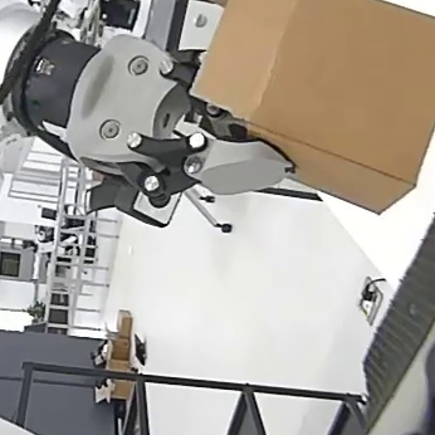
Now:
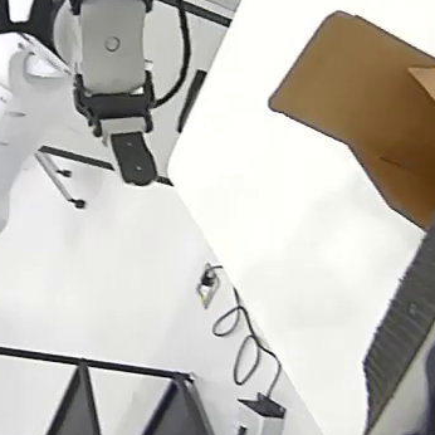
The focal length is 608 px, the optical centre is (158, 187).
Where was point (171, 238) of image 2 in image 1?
[325, 255]
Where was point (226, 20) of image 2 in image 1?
hidden
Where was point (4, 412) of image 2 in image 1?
out of view
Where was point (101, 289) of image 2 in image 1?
[255, 312]
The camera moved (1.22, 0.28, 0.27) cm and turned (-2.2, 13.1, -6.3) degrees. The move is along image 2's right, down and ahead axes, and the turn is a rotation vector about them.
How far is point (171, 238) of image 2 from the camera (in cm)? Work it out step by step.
Same point in image 1: (325, 255)
Lens distortion: small
Corrected for the turn = (325, 255) rotated by (2.2, -13.1, 6.3) degrees = (175, 239)
Parallax in x = 175 − 171 = 4 px, too small to triangulate
Depth by eye ≈ 240.5 cm
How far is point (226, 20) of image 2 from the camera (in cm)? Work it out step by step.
Same point in image 1: hidden, so can't triangulate
Depth by eye ≈ 113.1 cm
